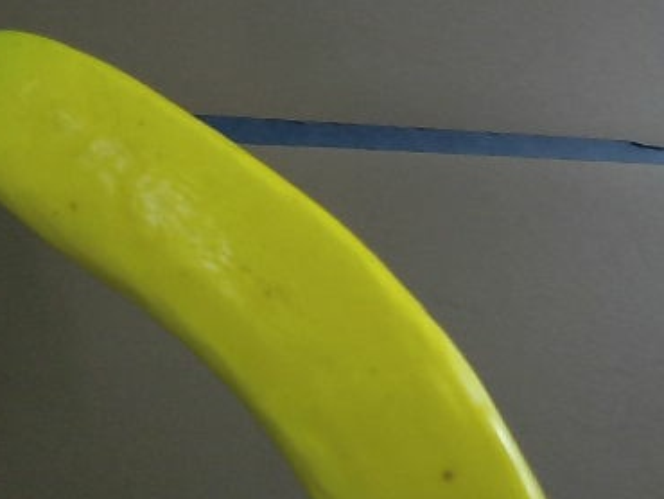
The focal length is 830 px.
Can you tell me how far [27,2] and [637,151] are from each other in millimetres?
249

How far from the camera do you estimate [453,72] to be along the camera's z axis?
33.2cm

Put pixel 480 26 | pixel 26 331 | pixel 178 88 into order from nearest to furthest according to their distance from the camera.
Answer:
pixel 26 331, pixel 178 88, pixel 480 26

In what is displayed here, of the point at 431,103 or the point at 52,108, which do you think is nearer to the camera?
the point at 52,108

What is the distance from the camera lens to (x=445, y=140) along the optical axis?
32.6cm

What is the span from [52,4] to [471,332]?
188 millimetres

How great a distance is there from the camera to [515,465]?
0.13 meters

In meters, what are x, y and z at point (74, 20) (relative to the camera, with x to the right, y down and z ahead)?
(-0.087, -0.078, 0.289)

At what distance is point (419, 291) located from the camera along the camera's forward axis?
1.023 ft

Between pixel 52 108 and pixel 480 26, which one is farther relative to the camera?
pixel 480 26

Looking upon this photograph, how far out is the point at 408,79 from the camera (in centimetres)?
32.5

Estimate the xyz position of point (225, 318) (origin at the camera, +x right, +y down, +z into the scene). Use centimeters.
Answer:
(-1.7, 1.1, 13.4)

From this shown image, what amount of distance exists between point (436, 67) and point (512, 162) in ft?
0.16

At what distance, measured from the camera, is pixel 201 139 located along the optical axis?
5.70 inches

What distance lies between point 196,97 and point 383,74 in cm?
7.3

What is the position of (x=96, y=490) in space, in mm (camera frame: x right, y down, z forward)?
(-71, 73, 268)

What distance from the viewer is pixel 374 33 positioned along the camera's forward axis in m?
0.32

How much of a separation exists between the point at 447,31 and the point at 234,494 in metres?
0.19

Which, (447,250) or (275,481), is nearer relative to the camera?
(275,481)

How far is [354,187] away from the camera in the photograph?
1.019ft

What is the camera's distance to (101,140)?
143 mm

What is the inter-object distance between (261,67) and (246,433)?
0.13 meters

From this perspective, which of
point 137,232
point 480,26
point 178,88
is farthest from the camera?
point 480,26
